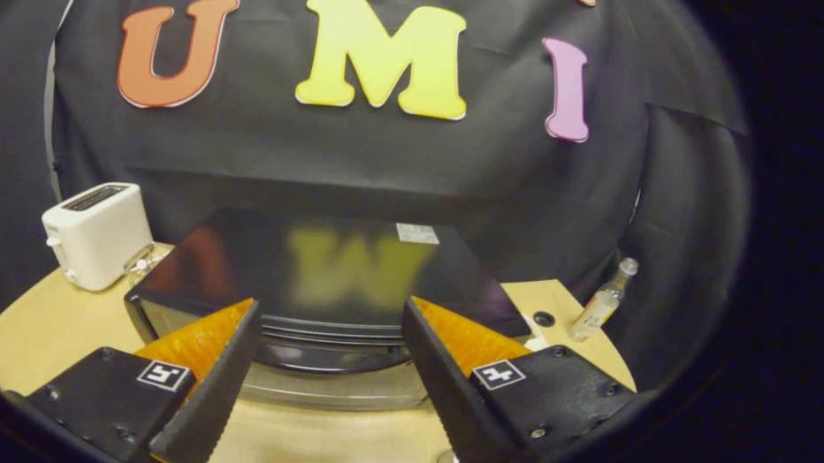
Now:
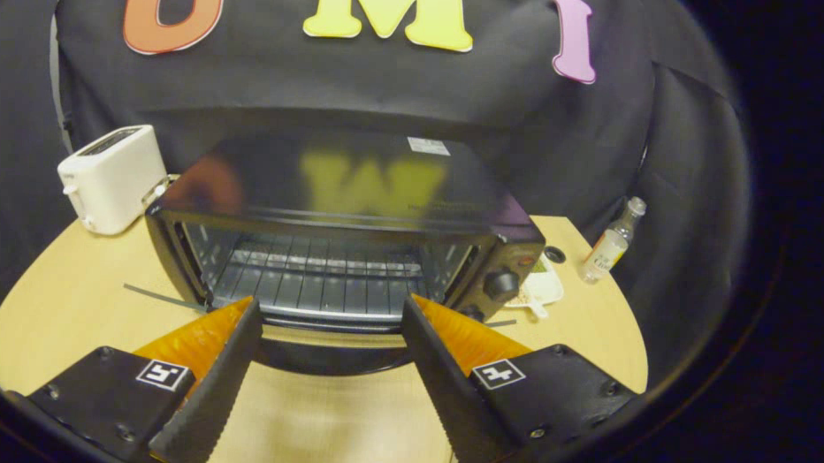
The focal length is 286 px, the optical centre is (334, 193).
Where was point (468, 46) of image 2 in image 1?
[461, 113]
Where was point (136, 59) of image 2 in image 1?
[129, 110]
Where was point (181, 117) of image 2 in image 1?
[170, 179]
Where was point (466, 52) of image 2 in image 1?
[459, 120]
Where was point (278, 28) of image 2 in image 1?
[270, 91]
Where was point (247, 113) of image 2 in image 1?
[234, 181]
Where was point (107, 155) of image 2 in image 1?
[92, 213]
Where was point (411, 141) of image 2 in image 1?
[400, 229]
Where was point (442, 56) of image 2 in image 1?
[434, 125]
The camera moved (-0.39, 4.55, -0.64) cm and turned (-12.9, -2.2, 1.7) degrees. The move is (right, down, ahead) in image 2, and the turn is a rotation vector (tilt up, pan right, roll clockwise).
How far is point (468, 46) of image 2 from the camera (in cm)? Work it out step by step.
Match in image 1: (461, 113)
Lens distortion: too large to triangulate
Estimated depth ≈ 49.0 cm
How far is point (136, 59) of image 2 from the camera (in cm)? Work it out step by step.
Match in image 1: (129, 110)
Lens distortion: too large to triangulate
Estimated depth ≈ 50.0 cm
